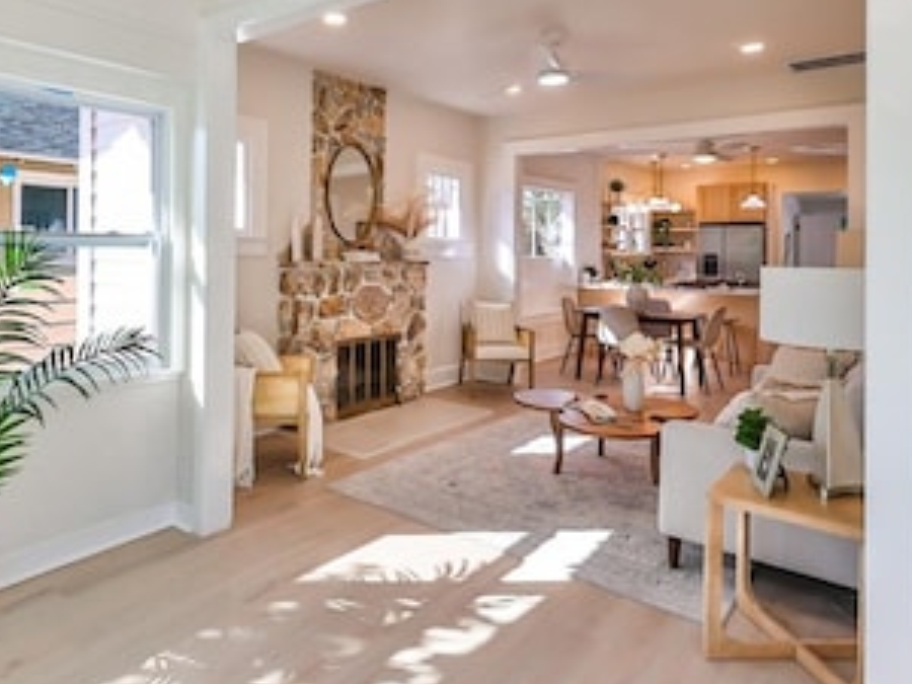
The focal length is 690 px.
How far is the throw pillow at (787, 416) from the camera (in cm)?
287.7
